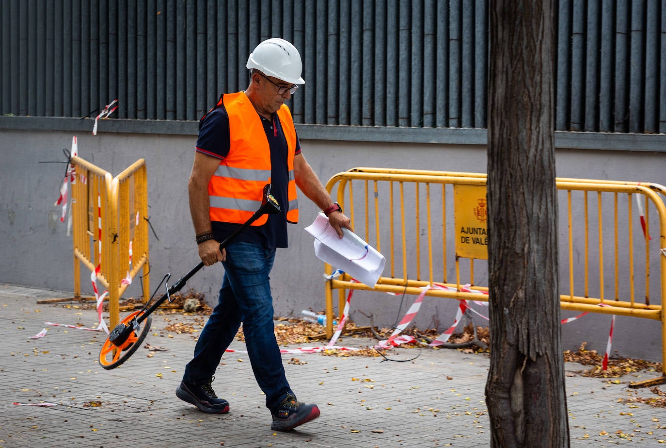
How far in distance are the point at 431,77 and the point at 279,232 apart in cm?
521

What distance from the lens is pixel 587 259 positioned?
13.2 m

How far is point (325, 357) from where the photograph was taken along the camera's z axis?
13891 millimetres

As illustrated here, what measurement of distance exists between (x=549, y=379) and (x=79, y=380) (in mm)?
5535

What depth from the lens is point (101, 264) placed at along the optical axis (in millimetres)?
15336

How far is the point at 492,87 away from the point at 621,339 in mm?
6660

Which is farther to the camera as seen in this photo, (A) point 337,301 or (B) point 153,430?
(A) point 337,301

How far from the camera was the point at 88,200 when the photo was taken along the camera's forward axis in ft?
53.7

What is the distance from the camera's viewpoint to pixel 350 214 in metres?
15.2

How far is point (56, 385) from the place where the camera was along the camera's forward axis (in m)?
12.1

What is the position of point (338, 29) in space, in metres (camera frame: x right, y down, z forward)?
(0.04, -1.71, 16.59)

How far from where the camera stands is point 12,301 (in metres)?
18.8

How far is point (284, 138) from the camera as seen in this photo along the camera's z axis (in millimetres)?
10711

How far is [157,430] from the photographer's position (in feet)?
33.2

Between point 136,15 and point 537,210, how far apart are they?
490 inches

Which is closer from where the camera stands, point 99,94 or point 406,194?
point 406,194

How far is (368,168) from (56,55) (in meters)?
7.00

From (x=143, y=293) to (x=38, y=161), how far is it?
2994mm

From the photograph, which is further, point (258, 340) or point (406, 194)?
point (406, 194)

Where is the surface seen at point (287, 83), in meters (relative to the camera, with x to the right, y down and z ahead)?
(-0.25, -0.77, 10.31)

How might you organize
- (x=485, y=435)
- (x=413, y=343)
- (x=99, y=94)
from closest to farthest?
(x=485, y=435) → (x=413, y=343) → (x=99, y=94)

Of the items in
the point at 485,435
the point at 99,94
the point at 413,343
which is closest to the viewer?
the point at 485,435

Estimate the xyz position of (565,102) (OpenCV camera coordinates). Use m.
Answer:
(1.75, -0.91, 14.26)
